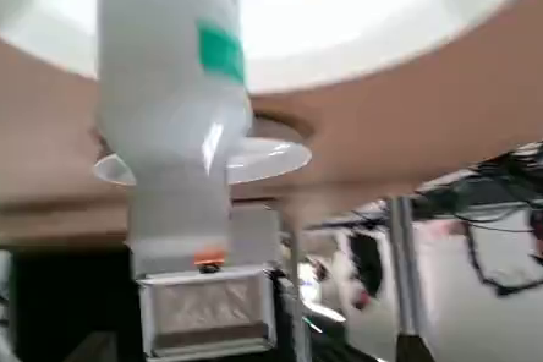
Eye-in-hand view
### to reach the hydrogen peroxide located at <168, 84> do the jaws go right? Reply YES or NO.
NO

